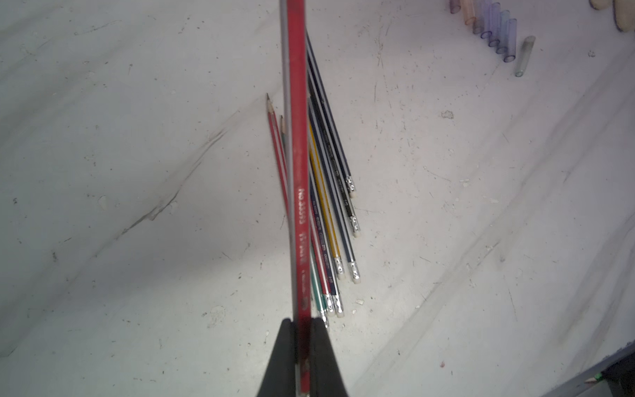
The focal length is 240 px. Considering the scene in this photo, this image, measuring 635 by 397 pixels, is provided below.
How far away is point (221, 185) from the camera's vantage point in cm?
20.8

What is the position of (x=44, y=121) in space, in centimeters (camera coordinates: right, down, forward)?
(-23.1, -6.1, 18.6)

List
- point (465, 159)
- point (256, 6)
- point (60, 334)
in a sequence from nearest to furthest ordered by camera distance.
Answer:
1. point (60, 334)
2. point (256, 6)
3. point (465, 159)

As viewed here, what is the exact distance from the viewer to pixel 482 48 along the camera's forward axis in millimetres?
283

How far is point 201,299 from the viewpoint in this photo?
0.195 meters

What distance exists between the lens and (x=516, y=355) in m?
0.247

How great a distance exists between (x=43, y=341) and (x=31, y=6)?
0.877ft

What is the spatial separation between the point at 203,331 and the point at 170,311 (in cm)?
3.2

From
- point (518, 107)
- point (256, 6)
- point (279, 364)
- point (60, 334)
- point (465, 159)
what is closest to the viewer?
point (279, 364)

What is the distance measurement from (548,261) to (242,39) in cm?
38.5

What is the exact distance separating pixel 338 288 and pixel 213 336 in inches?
4.47

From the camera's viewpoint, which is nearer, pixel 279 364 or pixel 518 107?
pixel 279 364

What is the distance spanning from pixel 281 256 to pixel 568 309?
308mm

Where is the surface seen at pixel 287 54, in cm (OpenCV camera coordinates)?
(-0.9, -3.7, 6.5)

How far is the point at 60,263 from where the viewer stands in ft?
0.582

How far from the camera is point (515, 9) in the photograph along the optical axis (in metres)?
0.299

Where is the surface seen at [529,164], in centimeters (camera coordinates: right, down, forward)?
(23.5, -3.5, 27.7)

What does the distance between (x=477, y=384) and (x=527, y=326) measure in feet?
0.255

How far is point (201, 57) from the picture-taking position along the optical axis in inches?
8.57

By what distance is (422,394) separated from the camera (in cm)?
22.4

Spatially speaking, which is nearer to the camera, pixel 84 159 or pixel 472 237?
pixel 84 159

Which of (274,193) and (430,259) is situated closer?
(274,193)

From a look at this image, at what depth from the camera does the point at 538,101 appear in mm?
290
